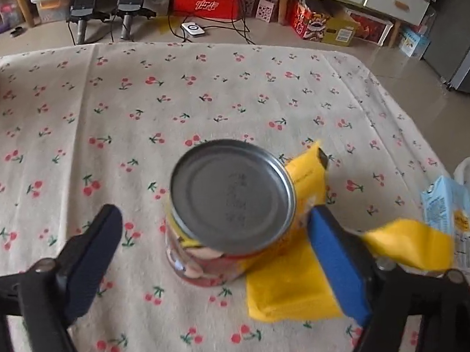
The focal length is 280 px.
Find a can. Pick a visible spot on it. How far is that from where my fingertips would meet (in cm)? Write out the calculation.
Where the fingertips would meet: pixel (213, 208), depth ≈ 13.1 cm
Can: pixel (233, 203), depth ≈ 10.3 cm
Forward = object depth - fingertip depth = 10.3 - 13.1 = -2.8 cm
Right of the fingertips ≈ 0.8 cm
Down from the fingertips ≈ -0.9 cm
Straight-line distance = sqrt(forward^2 + right^2 + down^2) = sqrt((-2.8)^2 + 0.8^2 + (-0.9)^2) = 3.0 cm
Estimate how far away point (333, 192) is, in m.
0.210
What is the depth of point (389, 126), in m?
0.282
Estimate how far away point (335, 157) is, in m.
0.236
